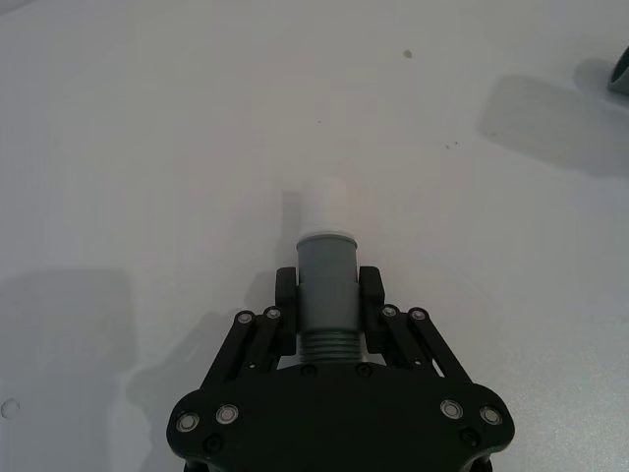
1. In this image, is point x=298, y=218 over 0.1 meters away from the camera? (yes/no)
yes
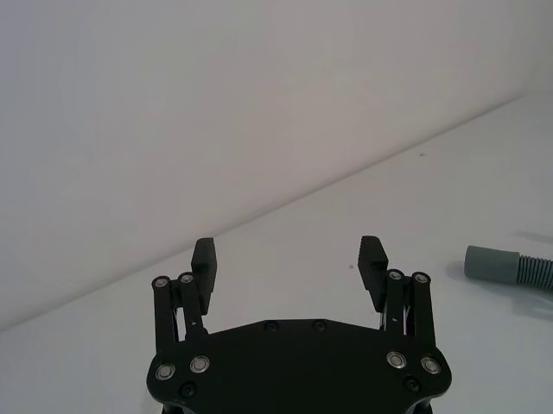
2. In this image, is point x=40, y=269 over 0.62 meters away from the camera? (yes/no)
no
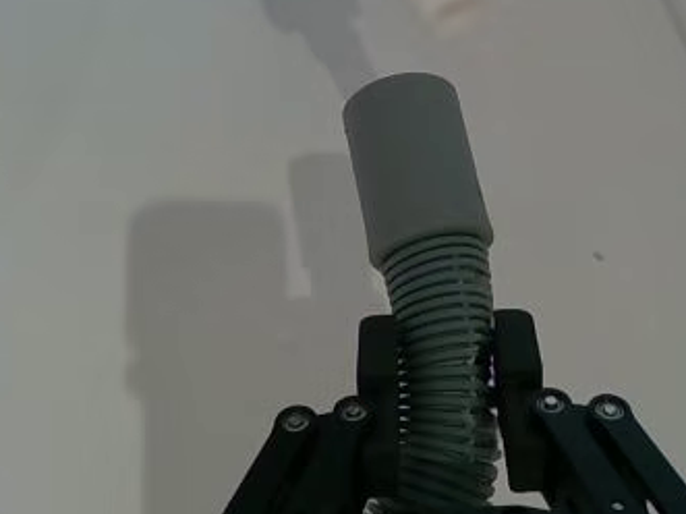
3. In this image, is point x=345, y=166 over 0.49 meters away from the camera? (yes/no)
no
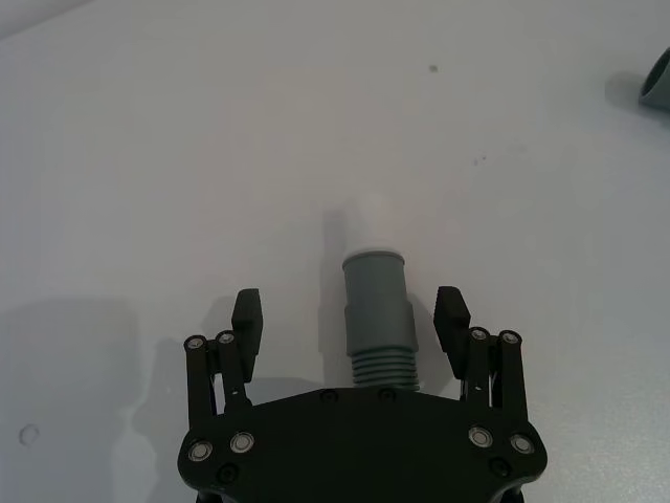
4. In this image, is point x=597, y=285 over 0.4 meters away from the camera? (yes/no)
no
